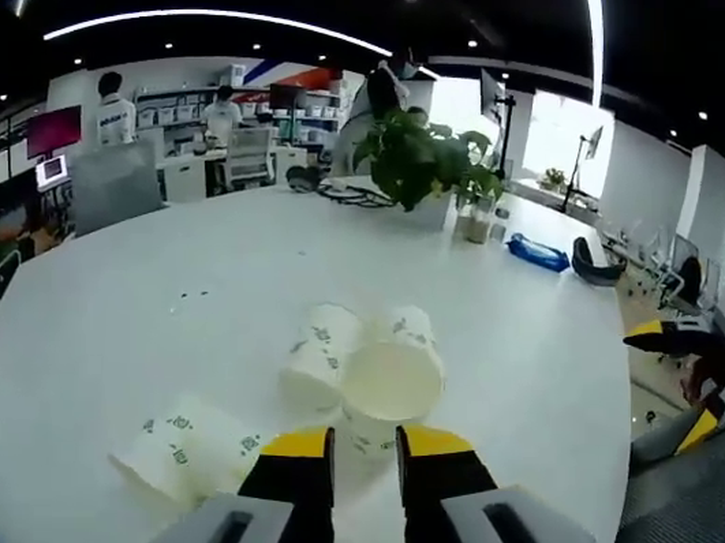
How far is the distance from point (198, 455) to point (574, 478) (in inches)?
12.74

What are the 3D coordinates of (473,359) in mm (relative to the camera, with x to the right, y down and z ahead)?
(135, 106, 321)

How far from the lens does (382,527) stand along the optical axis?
0.484 ft

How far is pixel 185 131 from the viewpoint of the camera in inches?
143.27

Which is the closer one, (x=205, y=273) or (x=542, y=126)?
(x=205, y=273)

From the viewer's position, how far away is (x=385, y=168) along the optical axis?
68.5cm

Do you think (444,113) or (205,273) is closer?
(205,273)

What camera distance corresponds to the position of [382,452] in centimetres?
18.9

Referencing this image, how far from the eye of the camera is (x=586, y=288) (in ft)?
1.780

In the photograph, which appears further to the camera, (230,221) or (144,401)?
(230,221)

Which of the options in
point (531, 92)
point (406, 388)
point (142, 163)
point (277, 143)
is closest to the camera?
point (406, 388)

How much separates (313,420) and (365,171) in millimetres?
1306

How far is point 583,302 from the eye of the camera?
481 mm

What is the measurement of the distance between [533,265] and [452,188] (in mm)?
279

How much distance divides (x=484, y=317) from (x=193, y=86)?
5368 millimetres

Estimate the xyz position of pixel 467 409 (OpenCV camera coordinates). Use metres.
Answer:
(0.107, 0.139, 0.254)

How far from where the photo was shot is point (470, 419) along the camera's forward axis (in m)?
0.243

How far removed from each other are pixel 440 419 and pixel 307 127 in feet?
18.884

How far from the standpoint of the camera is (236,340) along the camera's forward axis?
0.311m

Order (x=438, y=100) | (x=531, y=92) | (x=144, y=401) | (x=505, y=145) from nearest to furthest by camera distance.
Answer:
(x=144, y=401)
(x=505, y=145)
(x=531, y=92)
(x=438, y=100)

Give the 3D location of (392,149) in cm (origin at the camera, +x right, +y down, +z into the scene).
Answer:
(6.9, -28.4, 62.5)

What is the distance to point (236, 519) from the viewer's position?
0.139ft

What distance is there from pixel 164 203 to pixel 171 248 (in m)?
0.849
